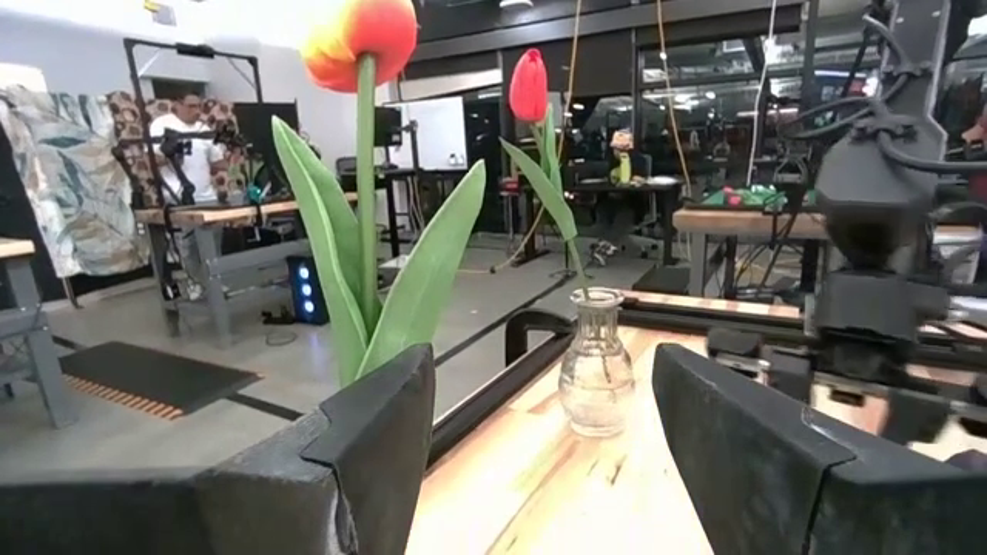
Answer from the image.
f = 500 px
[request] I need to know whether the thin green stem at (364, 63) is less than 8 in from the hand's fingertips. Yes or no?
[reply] yes
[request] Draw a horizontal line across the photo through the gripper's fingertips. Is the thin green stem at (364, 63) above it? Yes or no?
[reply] yes
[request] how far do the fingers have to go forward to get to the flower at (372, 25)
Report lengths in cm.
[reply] 4.5 cm
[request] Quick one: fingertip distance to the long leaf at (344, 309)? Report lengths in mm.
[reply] 50 mm
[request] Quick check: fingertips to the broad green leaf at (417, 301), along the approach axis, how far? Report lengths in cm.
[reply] 1.8 cm
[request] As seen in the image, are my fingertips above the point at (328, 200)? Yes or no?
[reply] no
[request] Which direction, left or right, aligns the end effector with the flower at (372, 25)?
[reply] left
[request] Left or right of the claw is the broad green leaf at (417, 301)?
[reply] left
